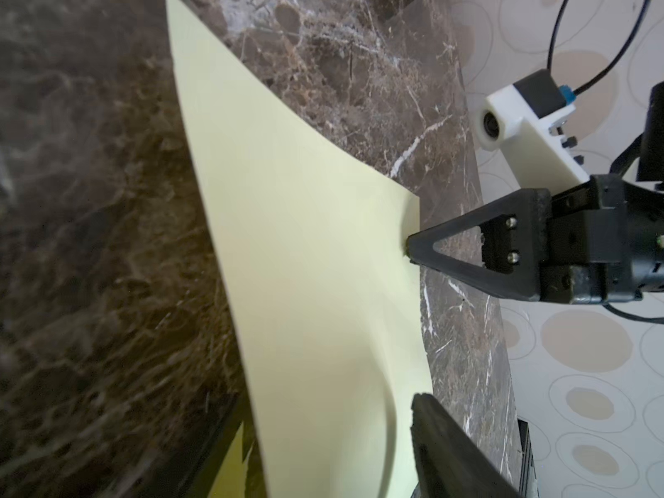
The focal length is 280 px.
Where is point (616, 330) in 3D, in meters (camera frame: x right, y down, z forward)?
(0.414, 0.111, 0.414)

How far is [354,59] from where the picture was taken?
172mm

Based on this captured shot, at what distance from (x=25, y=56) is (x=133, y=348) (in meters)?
0.07

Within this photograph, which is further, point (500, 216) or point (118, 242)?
point (500, 216)

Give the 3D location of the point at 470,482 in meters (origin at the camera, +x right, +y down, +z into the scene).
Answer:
(0.030, 0.048, 0.062)

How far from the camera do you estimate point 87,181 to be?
0.07 m

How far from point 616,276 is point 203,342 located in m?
0.20

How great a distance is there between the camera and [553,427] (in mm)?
519

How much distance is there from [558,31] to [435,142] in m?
0.24

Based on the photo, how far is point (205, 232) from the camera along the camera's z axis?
0.313 feet

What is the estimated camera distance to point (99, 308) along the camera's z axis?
7.3 cm

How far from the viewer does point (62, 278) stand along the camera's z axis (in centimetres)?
6.7

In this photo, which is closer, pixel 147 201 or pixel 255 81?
pixel 147 201

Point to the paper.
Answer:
(310, 258)

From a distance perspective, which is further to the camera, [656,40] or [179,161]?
[656,40]

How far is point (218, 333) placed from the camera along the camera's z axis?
9.6 cm

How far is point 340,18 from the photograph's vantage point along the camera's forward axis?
16.5 centimetres

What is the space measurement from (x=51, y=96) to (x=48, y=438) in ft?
0.26
